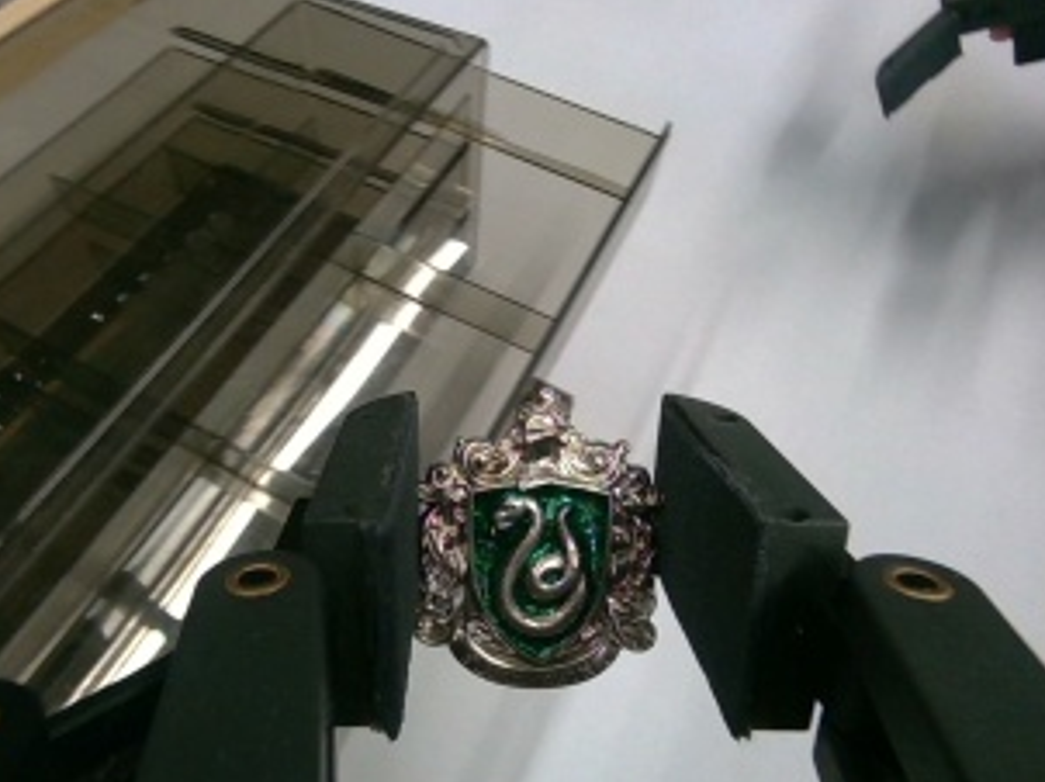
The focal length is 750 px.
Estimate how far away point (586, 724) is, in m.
0.23
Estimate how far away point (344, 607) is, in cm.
7.4
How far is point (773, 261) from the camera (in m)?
0.34
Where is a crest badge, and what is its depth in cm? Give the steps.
Position in the image: (538, 603)
Edges: (423, 536), (648, 536)
Apparent size = 648 - 423 = 225 px
Real size ≈ 2.7 cm
Distance = focal length * real size / apparent size = 750 * 2.7 / 225 = 9.0 cm
